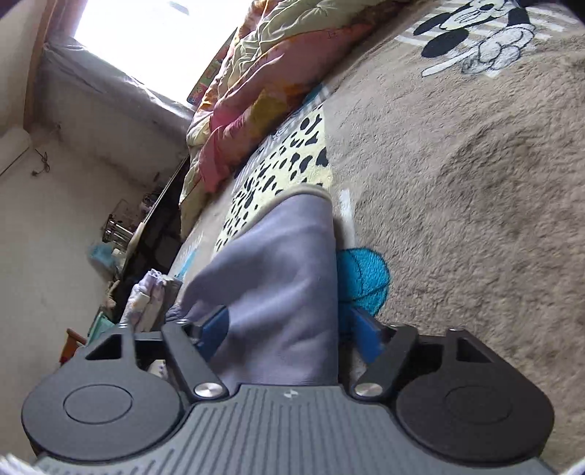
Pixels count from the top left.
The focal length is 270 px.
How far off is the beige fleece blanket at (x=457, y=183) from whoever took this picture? The range from the camera to the beige fleece blanket at (x=457, y=183) is 0.130 meters.
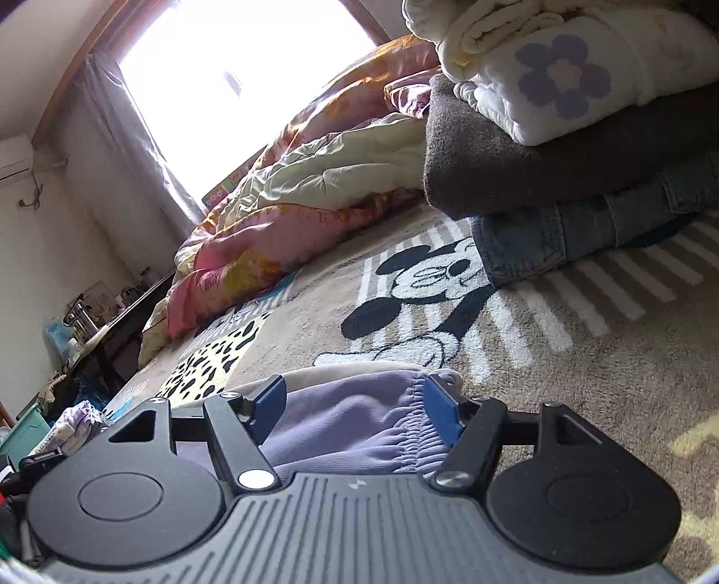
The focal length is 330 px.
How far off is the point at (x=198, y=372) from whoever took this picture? The range from the camera to the point at (x=198, y=372) is 0.472 meters.
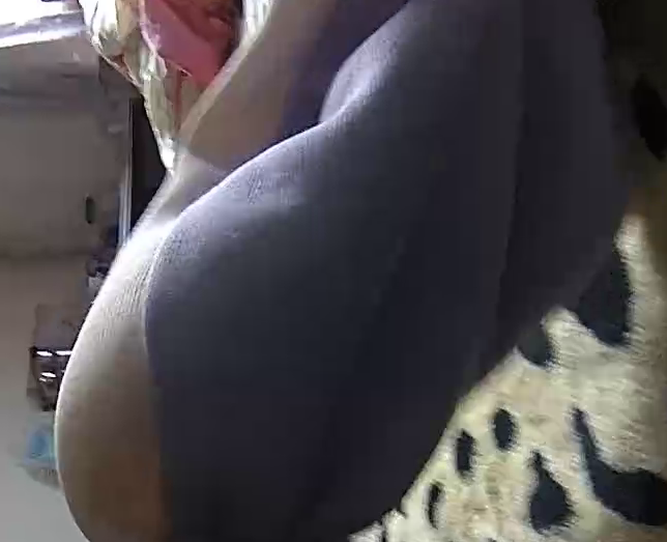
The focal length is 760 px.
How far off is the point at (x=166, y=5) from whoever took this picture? The range from the camera to the point at (x=166, y=5) is 0.935 meters.
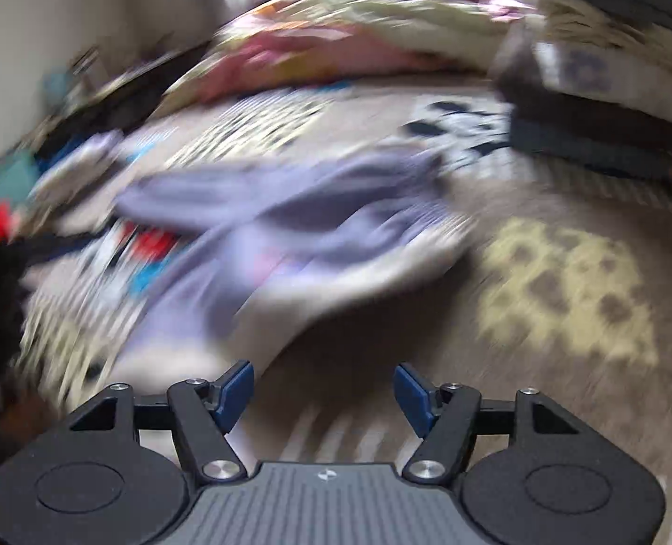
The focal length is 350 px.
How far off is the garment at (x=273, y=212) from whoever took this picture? The range from the camera to the garment at (x=273, y=212) is 0.328 meters.
